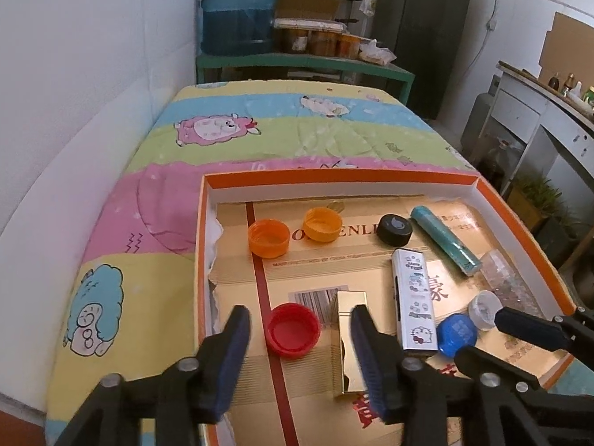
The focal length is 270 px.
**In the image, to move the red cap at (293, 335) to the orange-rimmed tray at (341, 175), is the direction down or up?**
up

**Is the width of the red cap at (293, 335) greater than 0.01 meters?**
Yes.

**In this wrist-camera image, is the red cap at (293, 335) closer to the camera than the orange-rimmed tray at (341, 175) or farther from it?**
closer

